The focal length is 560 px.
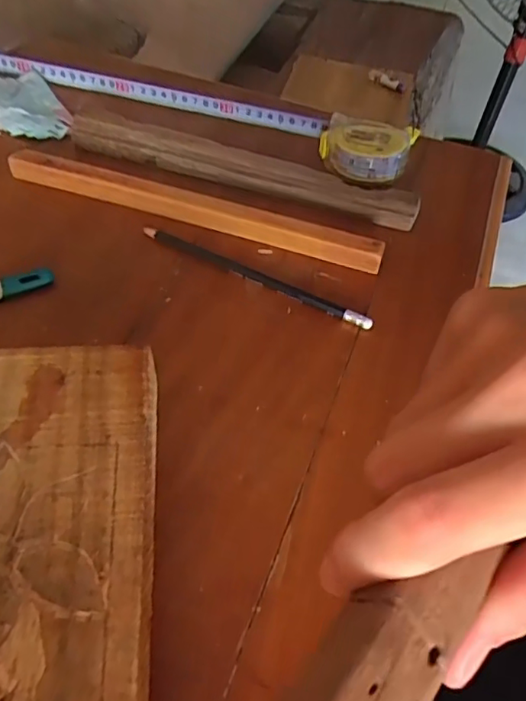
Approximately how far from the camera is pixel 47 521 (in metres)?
0.24

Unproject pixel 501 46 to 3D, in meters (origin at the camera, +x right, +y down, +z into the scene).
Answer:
(0.622, -0.793, 1.447)

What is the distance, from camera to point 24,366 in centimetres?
28.9

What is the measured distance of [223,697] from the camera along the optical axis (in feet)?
0.78

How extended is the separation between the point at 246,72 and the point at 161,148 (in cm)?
83.9

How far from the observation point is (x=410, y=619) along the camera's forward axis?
13.7 centimetres

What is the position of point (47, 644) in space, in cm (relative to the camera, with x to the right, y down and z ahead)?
(-8.1, 11.0, 21.3)

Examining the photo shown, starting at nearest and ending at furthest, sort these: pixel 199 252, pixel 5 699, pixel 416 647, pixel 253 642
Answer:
pixel 416 647, pixel 5 699, pixel 253 642, pixel 199 252

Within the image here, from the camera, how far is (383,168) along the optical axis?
1.448ft

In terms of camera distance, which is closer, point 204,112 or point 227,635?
point 227,635

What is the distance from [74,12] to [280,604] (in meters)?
0.98

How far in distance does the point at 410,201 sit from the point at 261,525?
26.4cm

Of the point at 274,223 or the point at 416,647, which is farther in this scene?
the point at 274,223

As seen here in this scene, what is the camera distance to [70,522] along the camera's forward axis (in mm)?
241

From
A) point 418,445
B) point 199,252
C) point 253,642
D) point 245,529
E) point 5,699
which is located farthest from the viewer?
point 199,252

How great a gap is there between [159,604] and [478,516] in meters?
0.18

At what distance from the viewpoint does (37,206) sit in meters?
0.43

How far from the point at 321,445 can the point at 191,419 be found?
74mm

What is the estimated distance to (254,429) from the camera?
0.32 meters

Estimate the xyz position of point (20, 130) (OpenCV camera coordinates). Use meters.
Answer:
(-0.203, -0.186, 0.475)

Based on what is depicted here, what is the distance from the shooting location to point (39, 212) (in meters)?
0.43

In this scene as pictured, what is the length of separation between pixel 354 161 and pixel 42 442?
316 millimetres

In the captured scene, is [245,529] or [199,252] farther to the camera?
[199,252]
